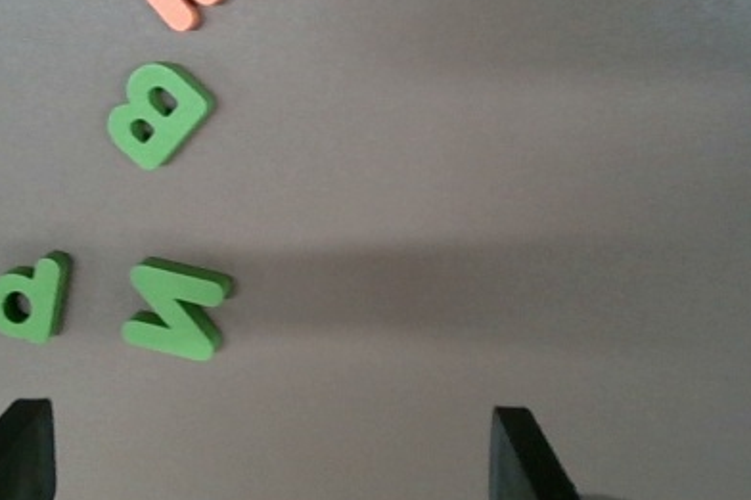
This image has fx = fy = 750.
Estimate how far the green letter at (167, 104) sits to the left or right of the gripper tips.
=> From here, 4 cm to the left.
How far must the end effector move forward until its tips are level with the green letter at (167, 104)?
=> Approx. 8 cm.
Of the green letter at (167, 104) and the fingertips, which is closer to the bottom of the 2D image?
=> The fingertips are nearer the bottom of the 2D image than the green letter at (167, 104).
